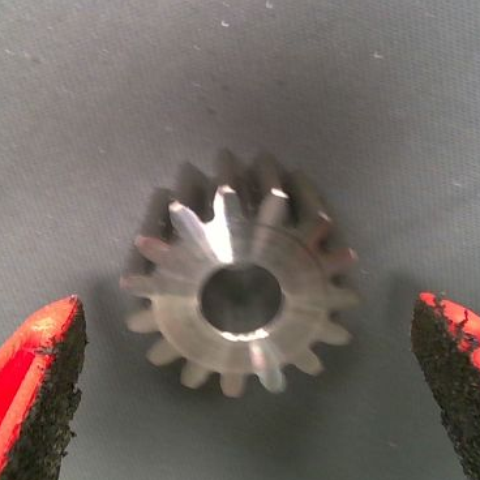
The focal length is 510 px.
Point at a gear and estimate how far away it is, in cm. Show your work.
Position in the image: (244, 290)
Endpoints: (155, 343), (329, 234)
Apparent size = sqrt((329 - 155)^2 + (343 - 234)^2) = 205 px
Actual size: about 3.9 cm
Distance from the camera = focal length * actual size / apparent size = 510 * 3.9 / 205 = 9.7 cm
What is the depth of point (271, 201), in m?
0.090
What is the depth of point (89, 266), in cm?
11.3
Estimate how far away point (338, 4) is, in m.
0.095
